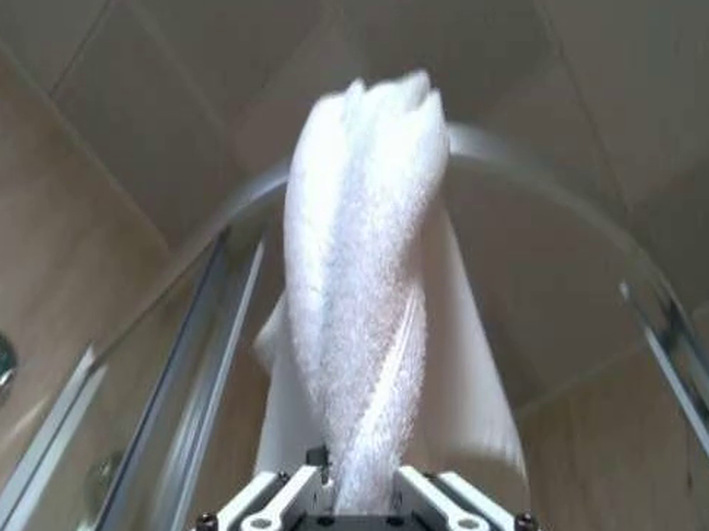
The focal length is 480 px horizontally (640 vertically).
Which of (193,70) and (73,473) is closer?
(73,473)

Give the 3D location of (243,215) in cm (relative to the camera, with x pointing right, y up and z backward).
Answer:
(-15.5, 5.1, -65.5)

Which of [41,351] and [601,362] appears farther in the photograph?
[601,362]

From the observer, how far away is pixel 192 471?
39.5cm

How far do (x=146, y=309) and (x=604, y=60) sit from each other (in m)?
0.854

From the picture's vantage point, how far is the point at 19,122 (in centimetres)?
91.7

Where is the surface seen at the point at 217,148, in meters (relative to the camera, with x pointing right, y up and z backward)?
(-0.292, 0.184, -1.000)

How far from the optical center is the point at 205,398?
45.3 cm

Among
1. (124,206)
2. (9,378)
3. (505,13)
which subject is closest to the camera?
(9,378)

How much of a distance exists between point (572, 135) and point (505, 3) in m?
0.232

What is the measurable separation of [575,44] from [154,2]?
0.767m

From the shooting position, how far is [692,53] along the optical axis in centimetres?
87.6

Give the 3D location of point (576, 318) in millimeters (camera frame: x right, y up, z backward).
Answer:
(496, -90, -1097)

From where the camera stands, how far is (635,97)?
91.0cm

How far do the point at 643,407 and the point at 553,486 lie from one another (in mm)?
225

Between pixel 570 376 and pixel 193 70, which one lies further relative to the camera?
pixel 570 376

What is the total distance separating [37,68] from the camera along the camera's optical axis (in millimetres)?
953

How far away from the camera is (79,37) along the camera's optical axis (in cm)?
92.5

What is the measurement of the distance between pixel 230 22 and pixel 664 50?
30.40 inches

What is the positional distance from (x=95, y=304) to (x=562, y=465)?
3.374 feet

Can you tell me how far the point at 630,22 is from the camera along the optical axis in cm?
86.4

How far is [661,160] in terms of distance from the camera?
95.1 centimetres

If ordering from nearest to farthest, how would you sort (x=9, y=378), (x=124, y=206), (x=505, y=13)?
(x=9, y=378) < (x=505, y=13) < (x=124, y=206)
